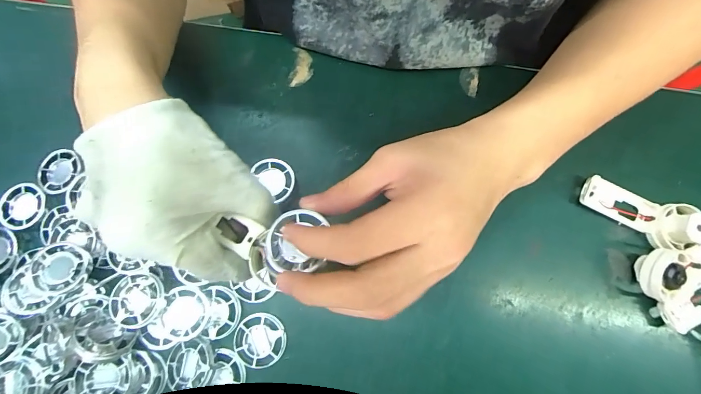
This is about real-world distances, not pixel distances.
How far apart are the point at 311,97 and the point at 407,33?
9.5cm

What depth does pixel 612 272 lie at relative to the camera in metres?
0.28

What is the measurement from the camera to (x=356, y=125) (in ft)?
0.98

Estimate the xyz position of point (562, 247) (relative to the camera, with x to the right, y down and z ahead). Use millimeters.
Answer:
(169, 40, 280)

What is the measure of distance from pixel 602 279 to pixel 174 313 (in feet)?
1.09

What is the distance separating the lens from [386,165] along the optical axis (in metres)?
0.20

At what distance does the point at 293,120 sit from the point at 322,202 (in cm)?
12.9

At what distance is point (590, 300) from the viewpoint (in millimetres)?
271

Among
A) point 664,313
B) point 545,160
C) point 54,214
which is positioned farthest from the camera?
point 54,214

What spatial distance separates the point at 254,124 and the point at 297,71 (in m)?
0.06

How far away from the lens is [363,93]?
1.000 feet

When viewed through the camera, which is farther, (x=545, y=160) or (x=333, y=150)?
(x=333, y=150)

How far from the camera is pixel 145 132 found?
185 mm

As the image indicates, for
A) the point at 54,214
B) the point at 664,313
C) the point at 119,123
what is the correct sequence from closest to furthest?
1. the point at 119,123
2. the point at 664,313
3. the point at 54,214

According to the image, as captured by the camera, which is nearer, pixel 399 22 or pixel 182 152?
pixel 182 152

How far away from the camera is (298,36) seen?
0.976 feet

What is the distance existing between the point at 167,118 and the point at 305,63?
0.15 meters

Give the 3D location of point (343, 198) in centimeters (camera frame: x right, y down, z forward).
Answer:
(-0.4, 0.1, 20.2)

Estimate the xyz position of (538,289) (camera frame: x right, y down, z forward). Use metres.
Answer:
(0.146, 0.072, 0.274)

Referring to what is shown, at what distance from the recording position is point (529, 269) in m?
0.28

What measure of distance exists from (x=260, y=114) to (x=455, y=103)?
16.9 centimetres

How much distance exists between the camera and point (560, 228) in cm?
28.3

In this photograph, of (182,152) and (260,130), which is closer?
(182,152)
